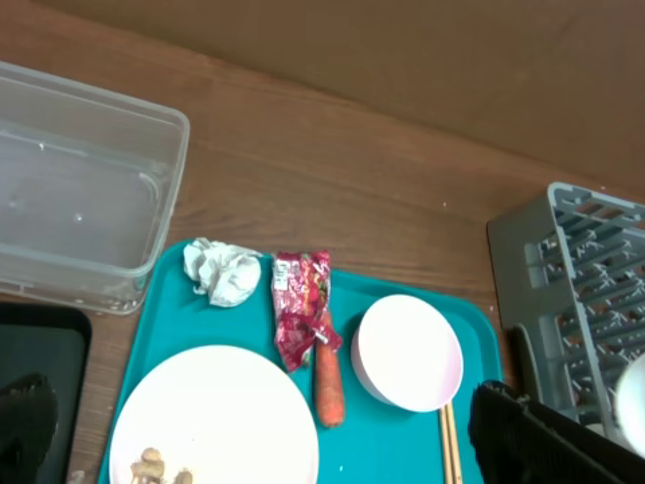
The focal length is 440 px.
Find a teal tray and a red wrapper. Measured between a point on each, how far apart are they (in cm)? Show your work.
Teal tray: pixel (384, 448), depth ≈ 44.5 cm
Red wrapper: pixel (300, 269), depth ≈ 47.9 cm
Offset in the image plane ≈ 20.0 cm
Depth offset = 47.9 - 44.5 = 3.4 cm
Total distance = sqrt(offset in the image plane^2 + depth offset^2) = sqrt(20.0^2 + 3.4^2) = 20.3 cm
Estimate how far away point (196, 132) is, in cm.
56.9
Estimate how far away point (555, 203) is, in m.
0.536
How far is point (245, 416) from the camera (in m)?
0.419
